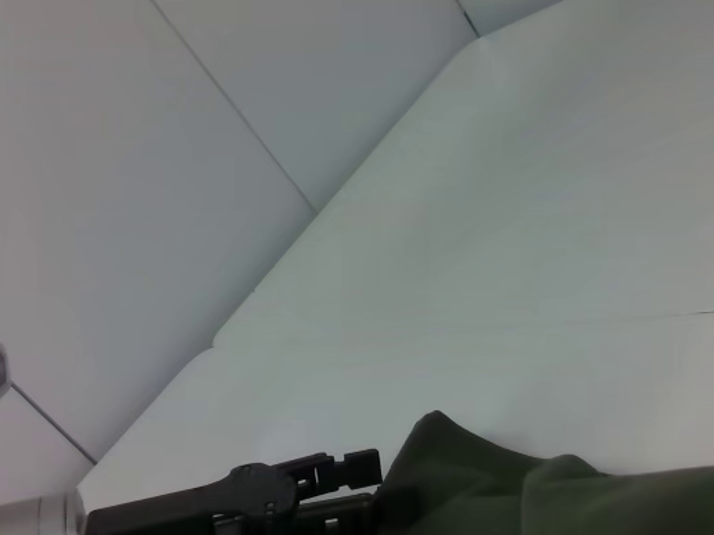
Q1. How far is it from point (31,219) over to point (512,39) in mm?
A1. 623 mm

Q2. What distance separates point (31,219) from the camera in mm?
A2. 818 mm

Q3. In this picture, how far from the camera is point (444,88) in mm?
A3. 1093 mm

Q4. Of the two, point (376,160) and point (96,390), which is closest to the camera?
A4. point (96,390)

Q5. If you measured straight from point (376,160) to point (444,88) with a ruler, what would you get in mm?
A5. 146 mm

